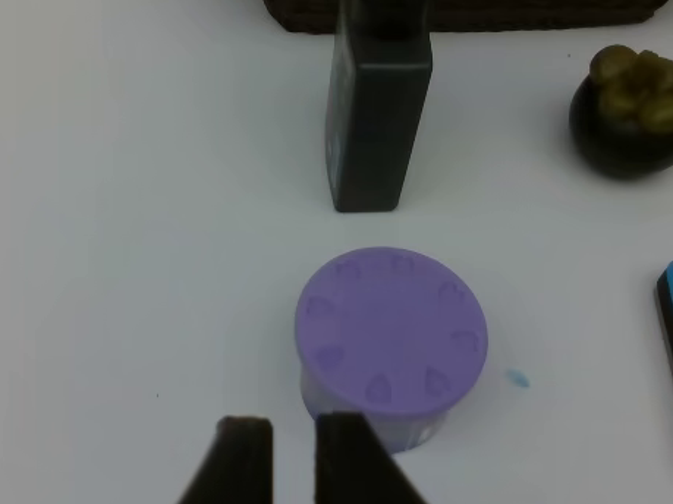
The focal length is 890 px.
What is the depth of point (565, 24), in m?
0.527
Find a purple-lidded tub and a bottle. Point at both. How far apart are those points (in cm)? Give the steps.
Purple-lidded tub: at (390, 331), depth ≈ 35.0 cm
Bottle: at (381, 72), depth ≈ 36.9 cm
Offset in the image plane ≈ 10.5 cm
Depth offset = 36.9 - 35.0 = 1.9 cm
Distance = √(offset in the image plane² + depth offset²) = √(10.5² + 1.9²) = 10.7 cm
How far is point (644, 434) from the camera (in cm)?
38.5
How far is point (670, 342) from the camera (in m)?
0.406
